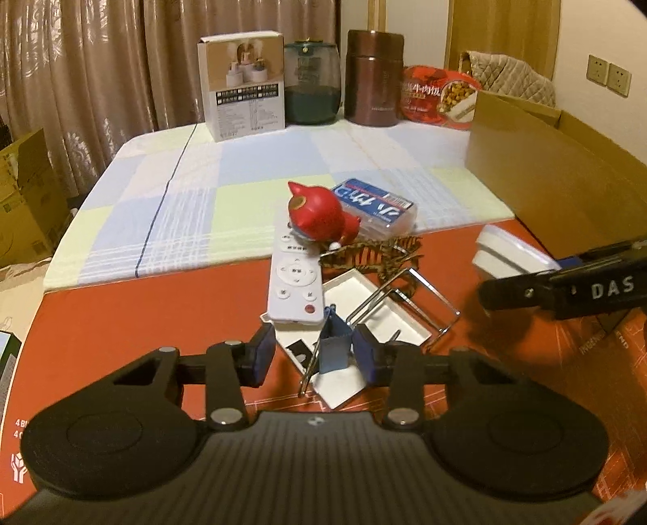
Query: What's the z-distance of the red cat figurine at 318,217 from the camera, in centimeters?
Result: 22.9 centimeters.
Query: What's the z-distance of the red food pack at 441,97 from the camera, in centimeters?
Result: 53.8 centimeters.
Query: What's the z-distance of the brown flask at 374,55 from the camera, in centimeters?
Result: 45.5 centimeters.
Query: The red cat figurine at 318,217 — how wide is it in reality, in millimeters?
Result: 44 millimeters.
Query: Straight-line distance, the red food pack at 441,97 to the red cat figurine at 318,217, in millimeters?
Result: 510 millimeters.
